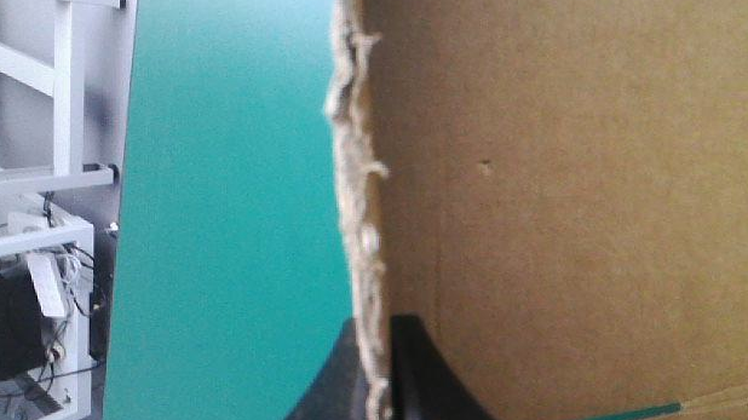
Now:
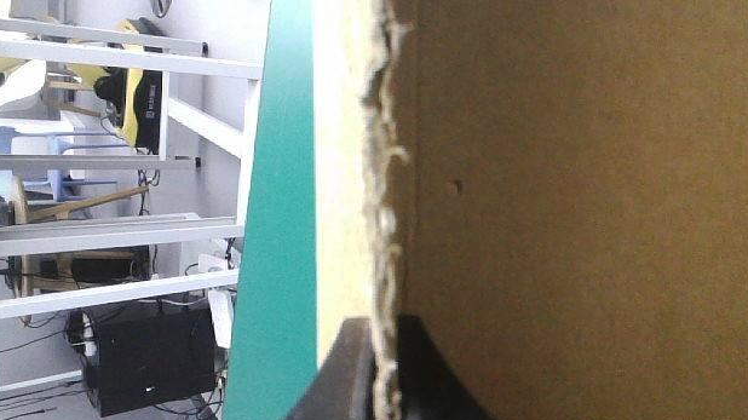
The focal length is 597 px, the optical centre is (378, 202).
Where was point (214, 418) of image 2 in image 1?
[47, 396]
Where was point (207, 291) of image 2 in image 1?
[24, 255]
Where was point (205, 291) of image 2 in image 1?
[20, 255]
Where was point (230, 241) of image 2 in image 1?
[47, 195]
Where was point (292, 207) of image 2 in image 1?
[202, 145]
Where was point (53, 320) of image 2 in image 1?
out of view
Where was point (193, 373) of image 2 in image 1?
[14, 349]
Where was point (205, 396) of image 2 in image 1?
[33, 373]
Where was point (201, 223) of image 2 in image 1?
[6, 175]
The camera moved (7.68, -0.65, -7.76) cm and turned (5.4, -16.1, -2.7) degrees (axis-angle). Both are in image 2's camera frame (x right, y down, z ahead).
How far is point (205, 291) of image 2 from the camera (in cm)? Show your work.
Same point in image 1: (20, 255)
Lens distortion: small
Corrected for the turn = (20, 255) rotated by (-5.4, 16.1, 2.7) degrees = (214, 292)
Parallax in x = 214 - 205 = 9 px, too small to triangulate
Depth ≈ 267.2 cm
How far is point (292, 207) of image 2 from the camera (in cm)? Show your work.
Same point in image 1: (202, 145)
Lens distortion: small
Corrected for the turn = (202, 145) rotated by (-5.4, 16.1, 2.7) degrees = (376, 199)
Parallax in x = 376 - 292 = 84 px
Pixels from centre = 376 - 378 = -2 px
Depth = (focal length × move right - pixels from centre × move ahead) / parallax = (597 × 7.68 - (-2) × (-7.76)) / 84 = (4584.96 - 15.52) / 84 = 4569.44 / 84 = 54.4 cm
